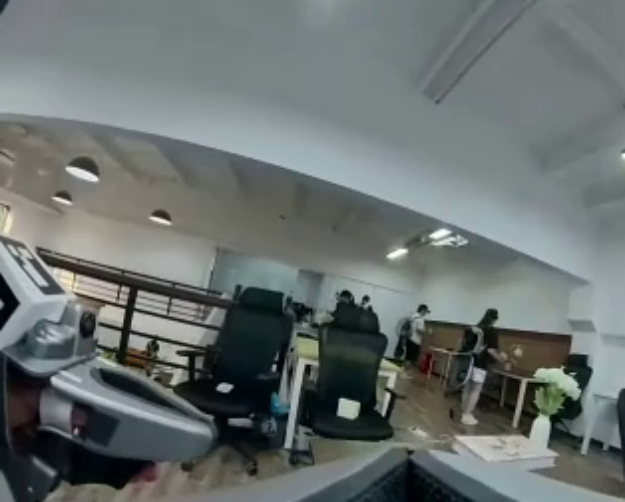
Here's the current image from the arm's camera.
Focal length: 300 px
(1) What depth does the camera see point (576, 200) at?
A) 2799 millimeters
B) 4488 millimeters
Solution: A
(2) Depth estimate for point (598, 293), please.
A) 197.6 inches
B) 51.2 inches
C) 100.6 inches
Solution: C
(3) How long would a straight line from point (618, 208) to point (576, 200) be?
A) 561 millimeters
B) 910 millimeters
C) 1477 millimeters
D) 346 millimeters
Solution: A
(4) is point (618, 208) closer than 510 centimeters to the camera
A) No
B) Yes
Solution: B
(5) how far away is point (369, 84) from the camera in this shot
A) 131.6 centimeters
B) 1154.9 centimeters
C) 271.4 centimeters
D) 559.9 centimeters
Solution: C
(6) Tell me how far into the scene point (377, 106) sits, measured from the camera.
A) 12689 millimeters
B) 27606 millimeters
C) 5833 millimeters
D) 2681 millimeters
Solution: D
